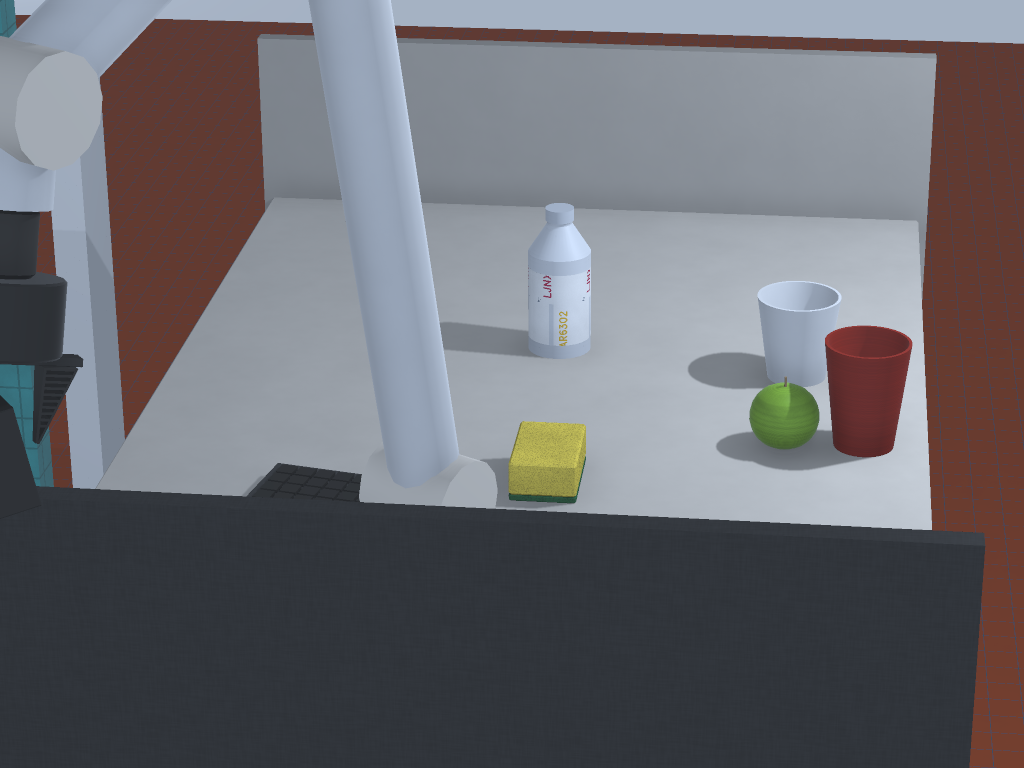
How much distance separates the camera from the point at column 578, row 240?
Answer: Roughly 2.79 m from the viewpoint.
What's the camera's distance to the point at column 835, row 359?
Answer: The depth is 2.56 m.
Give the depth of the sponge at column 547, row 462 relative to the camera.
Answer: Roughly 2.49 m.
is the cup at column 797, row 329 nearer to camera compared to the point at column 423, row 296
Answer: nope
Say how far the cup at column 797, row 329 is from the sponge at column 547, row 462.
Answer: roughly 0.36 m
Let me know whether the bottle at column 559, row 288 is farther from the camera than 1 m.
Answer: yep
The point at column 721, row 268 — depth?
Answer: Roughly 3.06 m.
